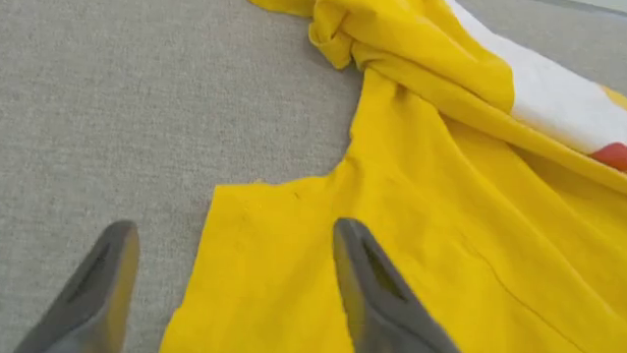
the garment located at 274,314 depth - 0.165 meters
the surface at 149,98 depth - 0.223 meters
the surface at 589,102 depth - 0.261 meters
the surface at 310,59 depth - 0.275 meters
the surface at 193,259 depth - 0.178 meters
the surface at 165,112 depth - 0.220 meters
